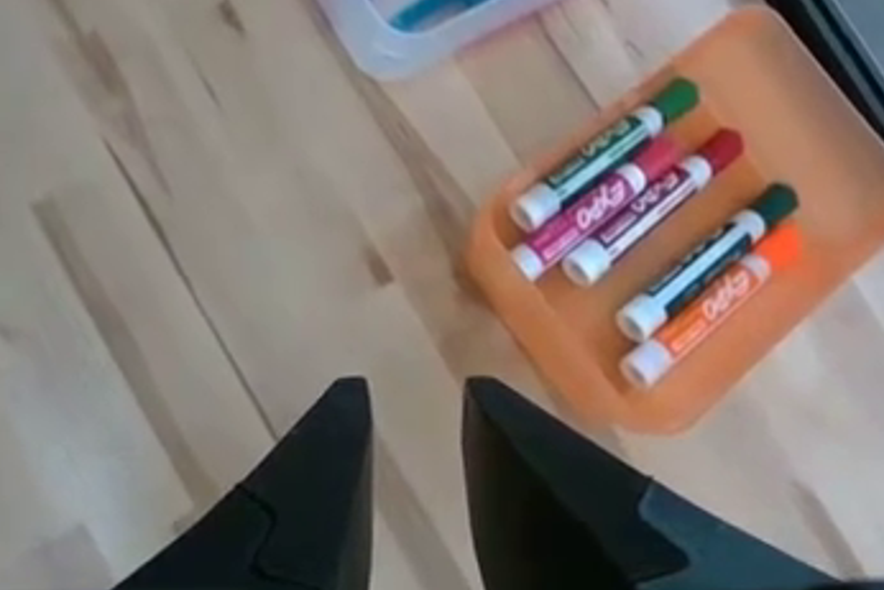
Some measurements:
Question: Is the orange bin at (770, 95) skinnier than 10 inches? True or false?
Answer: True.

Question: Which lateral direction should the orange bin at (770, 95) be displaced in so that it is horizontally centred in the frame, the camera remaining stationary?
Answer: Left.

